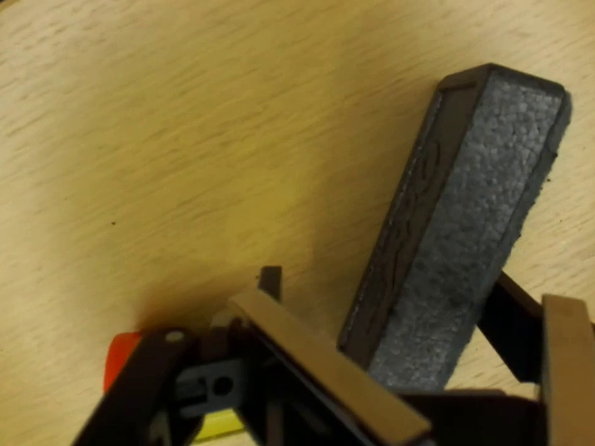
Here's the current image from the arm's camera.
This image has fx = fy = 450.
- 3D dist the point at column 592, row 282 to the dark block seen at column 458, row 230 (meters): 0.107
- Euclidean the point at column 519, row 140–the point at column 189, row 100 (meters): 0.120
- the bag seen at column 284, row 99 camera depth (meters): not in the image
